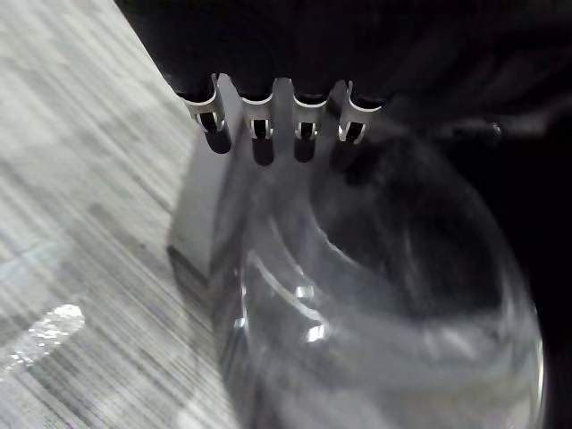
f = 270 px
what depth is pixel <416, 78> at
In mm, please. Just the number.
71

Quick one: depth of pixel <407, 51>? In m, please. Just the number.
0.062

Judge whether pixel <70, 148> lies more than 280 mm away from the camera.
Yes

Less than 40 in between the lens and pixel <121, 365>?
Yes

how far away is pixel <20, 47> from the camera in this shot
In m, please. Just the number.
0.690

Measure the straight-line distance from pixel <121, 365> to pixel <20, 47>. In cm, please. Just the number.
85.3

